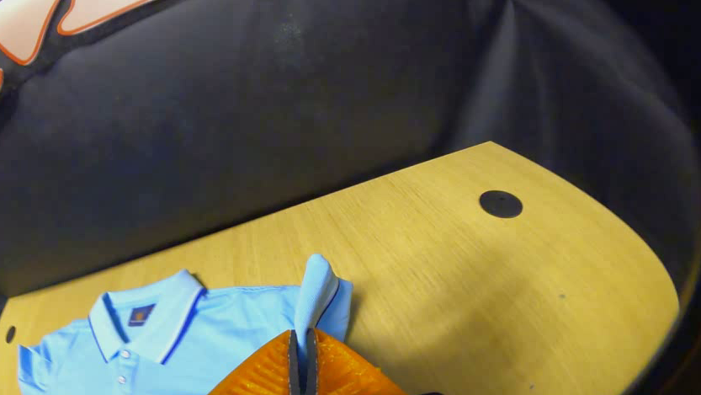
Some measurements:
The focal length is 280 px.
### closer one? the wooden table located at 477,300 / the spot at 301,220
the wooden table located at 477,300

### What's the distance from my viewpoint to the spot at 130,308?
around 19.4 centimetres

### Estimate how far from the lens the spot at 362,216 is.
around 30.5 centimetres

